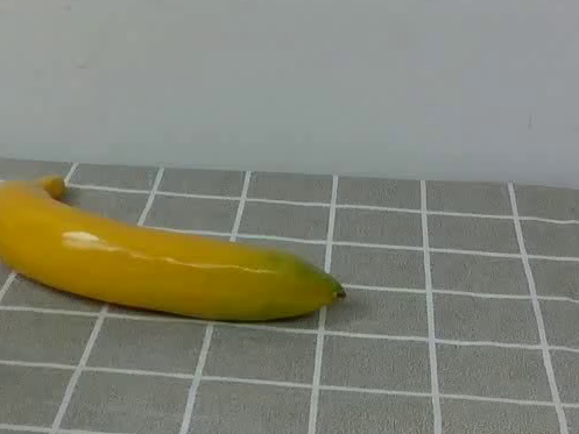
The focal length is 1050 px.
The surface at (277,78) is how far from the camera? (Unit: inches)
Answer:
Approximately 22.0 in.
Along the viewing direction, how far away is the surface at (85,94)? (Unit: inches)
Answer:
Roughly 22.4 in.
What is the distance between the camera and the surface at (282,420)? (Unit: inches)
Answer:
Somewhere near 15.4 in.
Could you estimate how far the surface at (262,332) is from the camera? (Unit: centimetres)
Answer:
About 44.3 cm.
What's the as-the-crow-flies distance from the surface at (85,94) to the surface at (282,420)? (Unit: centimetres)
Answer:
Close to 25.1 cm.
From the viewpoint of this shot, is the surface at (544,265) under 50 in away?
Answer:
yes
